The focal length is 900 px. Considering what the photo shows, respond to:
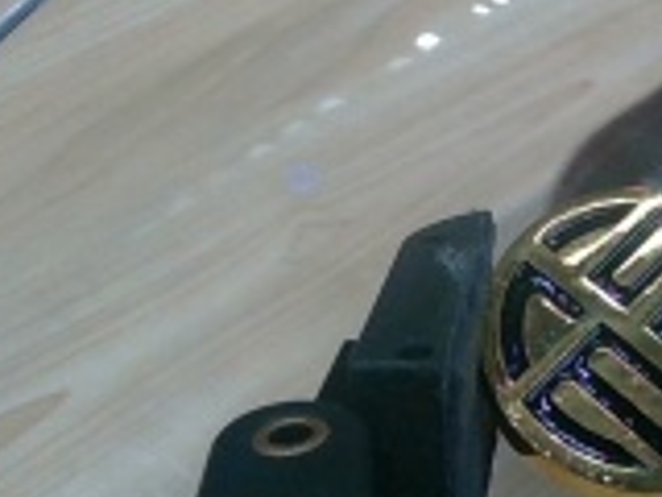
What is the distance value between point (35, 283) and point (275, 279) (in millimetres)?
63

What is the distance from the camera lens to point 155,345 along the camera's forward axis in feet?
0.81

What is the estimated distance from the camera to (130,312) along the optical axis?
25.5 centimetres

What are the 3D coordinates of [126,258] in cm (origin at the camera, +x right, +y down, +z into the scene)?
(-5.3, 0.3, 26.5)

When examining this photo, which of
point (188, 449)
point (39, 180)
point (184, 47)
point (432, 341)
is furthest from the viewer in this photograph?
point (184, 47)

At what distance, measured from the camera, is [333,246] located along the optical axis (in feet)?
0.85

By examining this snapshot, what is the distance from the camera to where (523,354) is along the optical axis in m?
0.09

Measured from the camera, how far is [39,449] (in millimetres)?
236

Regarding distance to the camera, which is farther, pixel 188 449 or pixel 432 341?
pixel 188 449

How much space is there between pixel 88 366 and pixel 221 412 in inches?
1.45

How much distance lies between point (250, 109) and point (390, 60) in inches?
1.87

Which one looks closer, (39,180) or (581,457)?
(581,457)

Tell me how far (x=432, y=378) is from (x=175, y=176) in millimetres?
214

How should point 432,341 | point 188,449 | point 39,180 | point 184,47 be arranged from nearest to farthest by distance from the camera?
point 432,341 → point 188,449 → point 39,180 → point 184,47

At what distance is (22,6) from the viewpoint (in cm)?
32.8

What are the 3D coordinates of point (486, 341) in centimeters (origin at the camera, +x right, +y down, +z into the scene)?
(1.6, 0.9, 9.0)

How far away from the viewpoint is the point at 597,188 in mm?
186

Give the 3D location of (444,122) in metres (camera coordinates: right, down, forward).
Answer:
(0.036, -0.039, 0.279)

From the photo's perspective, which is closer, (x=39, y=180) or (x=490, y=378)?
(x=490, y=378)

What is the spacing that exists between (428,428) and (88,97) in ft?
0.81

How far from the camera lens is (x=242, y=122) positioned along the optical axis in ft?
0.95

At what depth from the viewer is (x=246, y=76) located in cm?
29.9

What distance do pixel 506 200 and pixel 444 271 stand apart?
0.17 metres
